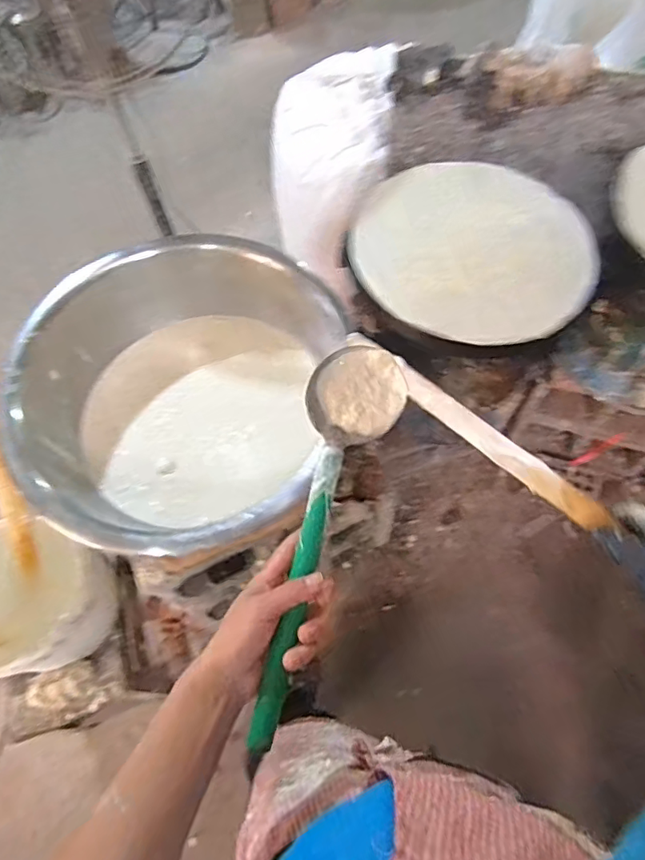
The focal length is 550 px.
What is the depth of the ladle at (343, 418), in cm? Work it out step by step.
Edge pixels: (398, 368), (247, 756)
Actual size ≈ 36.0 cm
Apparent size = √((398 - 247)² + (756 - 368)²) = 416 px
Depth = focal length × actual size / apparent size = 550 × 36.0 / 416 = 47.6 cm
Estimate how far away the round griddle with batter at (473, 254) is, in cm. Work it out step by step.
Edge pixels: (347, 257), (600, 259)
Actual size ≈ 40.5 cm
Apparent size = √((600 - 347)² + (259 - 257)²) = 253 px
Depth = focal length × actual size / apparent size = 550 × 40.5 / 253 = 88.0 cm
